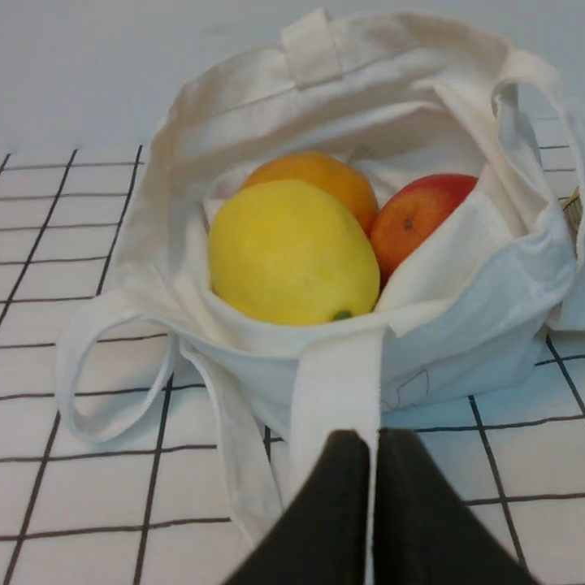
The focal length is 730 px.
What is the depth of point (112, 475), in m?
0.310
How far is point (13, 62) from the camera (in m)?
0.501
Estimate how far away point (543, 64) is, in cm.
30.5
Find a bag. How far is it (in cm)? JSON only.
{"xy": [382, 90], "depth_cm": 37.6}
